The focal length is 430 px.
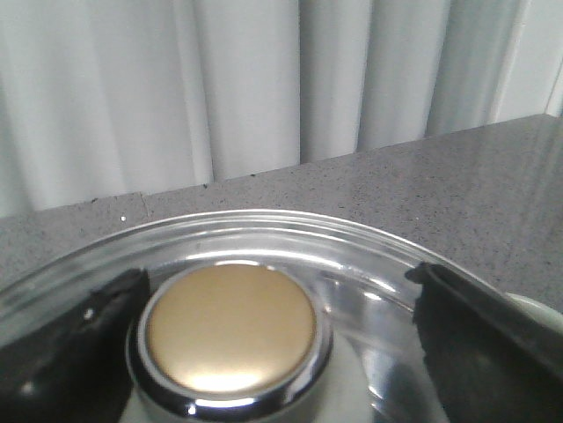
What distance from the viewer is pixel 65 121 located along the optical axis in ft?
1.443

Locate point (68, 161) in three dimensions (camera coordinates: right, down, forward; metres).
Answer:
(-0.225, -0.034, 0.461)

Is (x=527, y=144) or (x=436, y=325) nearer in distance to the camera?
(x=436, y=325)

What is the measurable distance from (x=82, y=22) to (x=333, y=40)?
27.5 centimetres

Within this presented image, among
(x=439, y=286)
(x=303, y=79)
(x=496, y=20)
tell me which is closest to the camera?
(x=439, y=286)

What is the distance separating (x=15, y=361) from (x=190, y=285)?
0.042 m

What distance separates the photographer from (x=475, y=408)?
8.0 cm

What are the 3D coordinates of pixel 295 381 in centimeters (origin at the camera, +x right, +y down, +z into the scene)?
(0.3, 3.6, 8.4)

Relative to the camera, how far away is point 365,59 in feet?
1.805

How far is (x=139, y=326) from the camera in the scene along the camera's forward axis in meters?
0.092

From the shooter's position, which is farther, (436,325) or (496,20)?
(496,20)

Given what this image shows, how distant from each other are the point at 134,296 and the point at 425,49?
0.591 m

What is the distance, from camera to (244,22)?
1.537 feet

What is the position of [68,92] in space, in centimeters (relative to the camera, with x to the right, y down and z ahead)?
(-20.9, -9.9, 42.8)

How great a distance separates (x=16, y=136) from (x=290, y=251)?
350 mm

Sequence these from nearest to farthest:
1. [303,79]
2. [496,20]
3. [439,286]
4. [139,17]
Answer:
[439,286], [139,17], [303,79], [496,20]

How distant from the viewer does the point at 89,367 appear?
0.074 metres

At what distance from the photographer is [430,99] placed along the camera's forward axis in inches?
25.04

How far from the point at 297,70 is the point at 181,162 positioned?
17.5 centimetres

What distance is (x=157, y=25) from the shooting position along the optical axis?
16.86 inches

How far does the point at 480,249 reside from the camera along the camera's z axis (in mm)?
430

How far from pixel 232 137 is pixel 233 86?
62 millimetres

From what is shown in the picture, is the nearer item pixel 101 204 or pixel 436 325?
pixel 436 325
